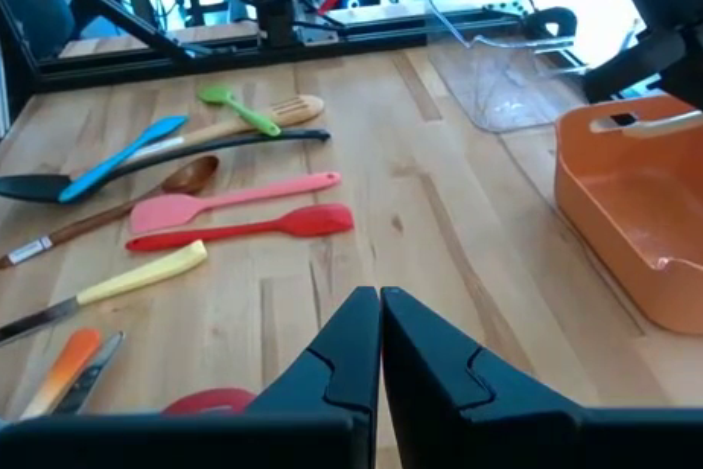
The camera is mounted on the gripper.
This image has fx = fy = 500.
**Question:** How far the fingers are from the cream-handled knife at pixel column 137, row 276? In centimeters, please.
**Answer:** 35.7

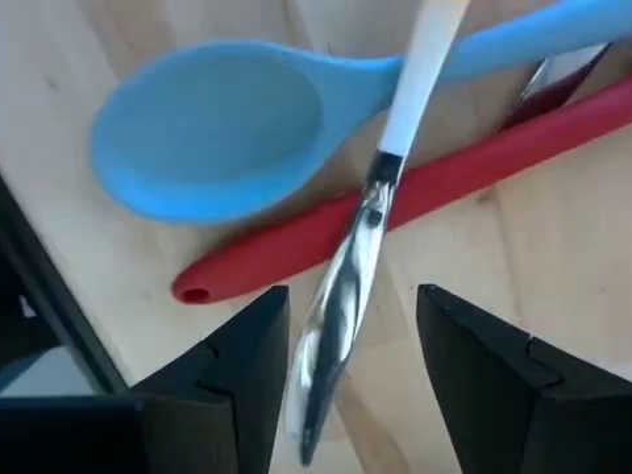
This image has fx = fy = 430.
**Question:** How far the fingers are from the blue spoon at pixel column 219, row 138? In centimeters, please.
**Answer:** 7.6

